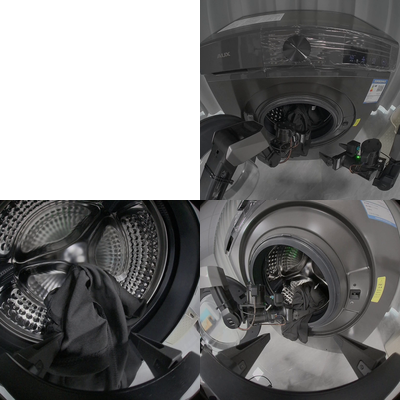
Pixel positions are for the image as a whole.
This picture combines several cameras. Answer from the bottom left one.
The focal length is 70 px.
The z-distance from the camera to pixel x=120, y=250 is 29.5 cm.
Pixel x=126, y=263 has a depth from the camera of 30.2 cm.
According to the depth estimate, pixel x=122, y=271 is 32.7 cm from the camera.
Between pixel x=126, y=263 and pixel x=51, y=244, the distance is 32.6 cm.
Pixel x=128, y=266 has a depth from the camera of 29.8 cm.
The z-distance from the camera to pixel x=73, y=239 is 16.0 cm.
